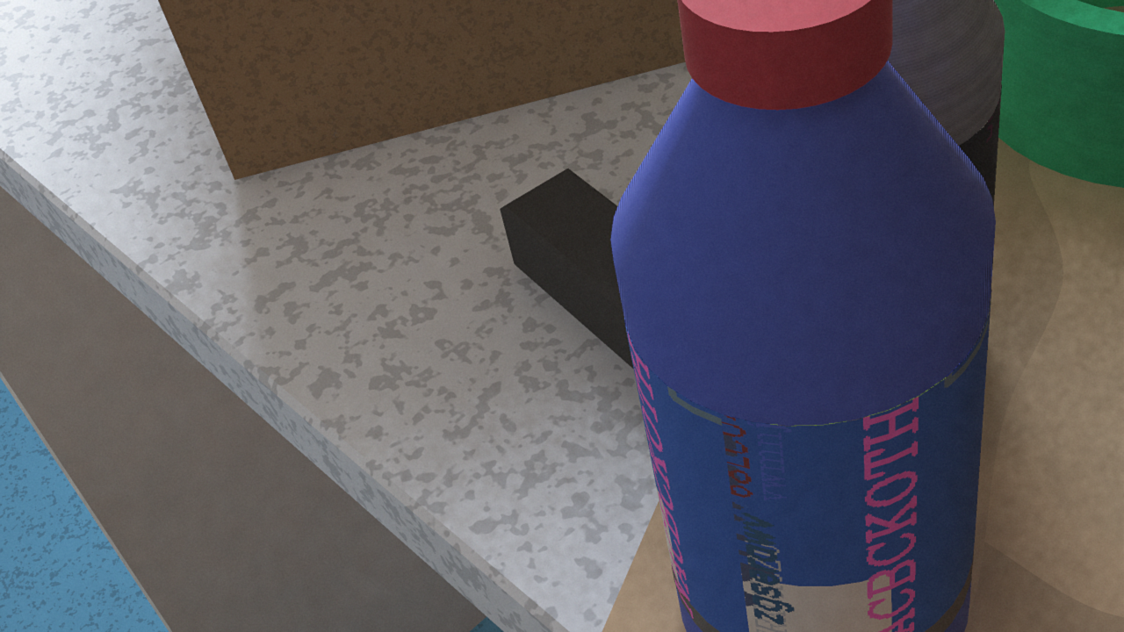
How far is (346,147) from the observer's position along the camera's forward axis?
0.45 meters

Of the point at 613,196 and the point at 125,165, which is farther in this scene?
the point at 125,165

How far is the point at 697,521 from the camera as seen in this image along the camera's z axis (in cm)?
25.5

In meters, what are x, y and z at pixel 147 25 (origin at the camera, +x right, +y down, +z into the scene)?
(-0.152, -0.106, 0.520)

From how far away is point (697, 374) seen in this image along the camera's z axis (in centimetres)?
22.2

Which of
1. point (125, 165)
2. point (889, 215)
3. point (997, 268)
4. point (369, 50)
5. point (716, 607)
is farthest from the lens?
point (125, 165)

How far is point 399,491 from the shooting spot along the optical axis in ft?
1.14

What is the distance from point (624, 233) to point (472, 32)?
21.3 cm

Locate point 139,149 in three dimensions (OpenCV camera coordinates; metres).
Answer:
(-0.139, -0.055, 0.466)

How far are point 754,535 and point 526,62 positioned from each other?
0.23m

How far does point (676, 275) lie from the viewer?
8.51 inches

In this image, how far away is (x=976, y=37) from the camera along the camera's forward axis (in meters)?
0.27

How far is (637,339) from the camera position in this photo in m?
0.23

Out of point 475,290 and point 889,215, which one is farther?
point 475,290

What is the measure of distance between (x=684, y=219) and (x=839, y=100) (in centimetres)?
2.9

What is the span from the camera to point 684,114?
0.21 metres

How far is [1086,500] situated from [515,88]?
216mm
